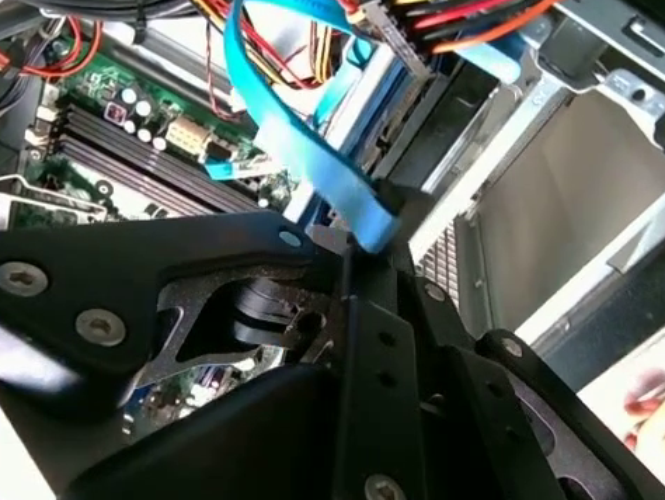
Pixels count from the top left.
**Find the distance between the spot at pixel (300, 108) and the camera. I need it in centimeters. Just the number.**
30.8

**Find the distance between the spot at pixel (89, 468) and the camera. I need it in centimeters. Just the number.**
6.0

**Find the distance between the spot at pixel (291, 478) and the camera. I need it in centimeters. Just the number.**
6.8

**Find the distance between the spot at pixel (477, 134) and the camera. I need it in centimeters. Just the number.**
15.2

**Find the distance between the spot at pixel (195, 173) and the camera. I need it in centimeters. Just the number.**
31.9

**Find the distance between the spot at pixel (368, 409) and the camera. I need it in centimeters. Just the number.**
7.4

